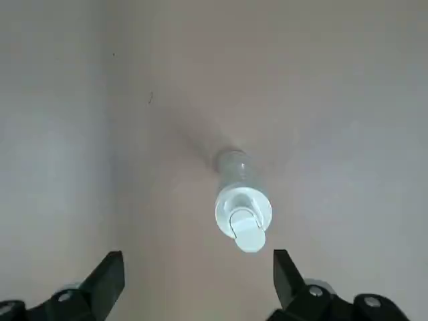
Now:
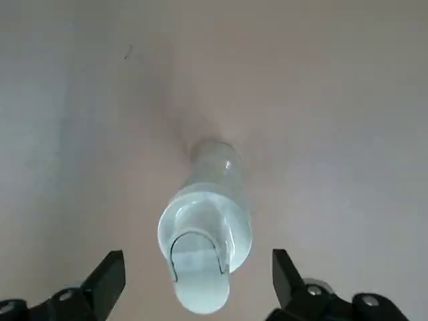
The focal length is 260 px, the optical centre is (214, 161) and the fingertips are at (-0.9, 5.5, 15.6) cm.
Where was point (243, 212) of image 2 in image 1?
[264, 195]
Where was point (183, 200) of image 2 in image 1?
[225, 197]
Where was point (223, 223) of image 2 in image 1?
[253, 203]
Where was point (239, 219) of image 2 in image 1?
[262, 200]
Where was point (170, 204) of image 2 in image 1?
[218, 201]
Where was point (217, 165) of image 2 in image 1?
[236, 168]
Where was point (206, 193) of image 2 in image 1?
[237, 189]
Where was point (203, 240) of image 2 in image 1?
[246, 213]
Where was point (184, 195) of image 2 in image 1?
[224, 193]
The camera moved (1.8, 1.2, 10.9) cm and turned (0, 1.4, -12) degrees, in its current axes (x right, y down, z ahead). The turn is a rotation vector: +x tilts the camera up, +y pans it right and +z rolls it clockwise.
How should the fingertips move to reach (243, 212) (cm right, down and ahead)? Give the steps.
In image 1: (264, 195)
Lens distortion: small
Without the rotation = (264, 195) rotated by (0, -1.4, 12) degrees = (249, 204)
Parallax in y = 204 - 212 = -8 px, too small to triangulate
Estimated depth ≈ 16.4 cm
Right of the camera = (x - centre x) * depth / focal length = (243 - 214) * 16.4 / 260 = 1.8 cm
Down from the camera = (y - centre y) * depth / focal length = (212 - 161) * 16.4 / 260 = 3.2 cm
From the fingertips = (right, down, depth) - fingertips = (1.8, 3.2, 16.4) - (-0.9, 5.5, 15.6) = (2.7, -2.3, 0.8) cm
If I closed now, would that point be between the fingertips? no
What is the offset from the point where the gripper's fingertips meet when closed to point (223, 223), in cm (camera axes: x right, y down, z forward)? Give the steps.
In image 1: (253, 203)
Lens distortion: small
Without the rotation = (253, 203) rotated by (0, -1.4, 12) degrees = (237, 209)
Parallax in x = 237 - 223 = 14 px
Pixels from centre = 237 - 214 = 23 px
Depth = (focal length * move right - pixels from centre * move ahead) / parallax = (260 * 1.8 - 23 * 10.9) / 14 = (468 - 250.7) / 14 = 217.3 / 14 = 15.5 cm
Right of the camera = (x - centre x) * depth / focal length = (223 - 214) * 15.5 / 260 = 0.5 cm
Down from the camera = (y - centre y) * depth / focal length = (223 - 161) * 15.5 / 260 = 3.7 cm
From the fingertips = (right, down, depth) - fingertips = (0.5, 3.7, 15.5) - (-0.9, 5.5, 15.6) = (1.4, -1.8, -0.1) cm
If I closed now, would that point be between the fingertips? maybe
